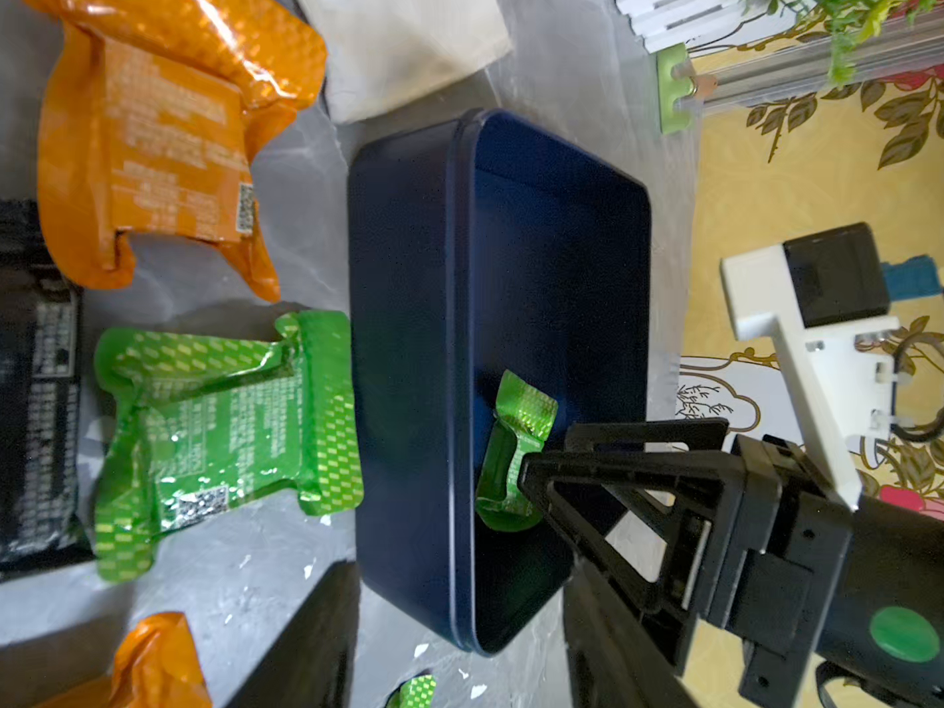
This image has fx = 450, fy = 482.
Operator: Horizontally in the frame, is the hand to the right or left of the orange packet located at [187, 72]?
Robot: Right
Operator: Which horizontal direction in the frame should the gripper slide to get away from the navy storage box located at [497, 226]?
Robot: Left
Operator: To come in line with the gripper, should the green packet located at [232, 412] be moved right or left in this photo?
Robot: Right
Operator: which way vertically in the image should the gripper go to back away from the green packet located at [232, 412], down or up?
Robot: Down
Operator: Depth check: is the orange packet located at [187, 72] closer to or farther from the camera than the navy storage box located at [497, 226] is? Answer closer or farther.
Robot: Closer
Operator: Which direction on screen, down or up, brings the navy storage box located at [497, 226] to the green packet located at [232, 412]?
Robot: Down
Operator: Looking at the green packet located at [232, 412], would the navy storage box located at [497, 226] have to come closer to the camera or go farther from it to end up there?
Robot: Closer
Operator: In the image, is the orange packet located at [187, 72] down or up with respect to the green packet located at [232, 412]?
Robot: Up
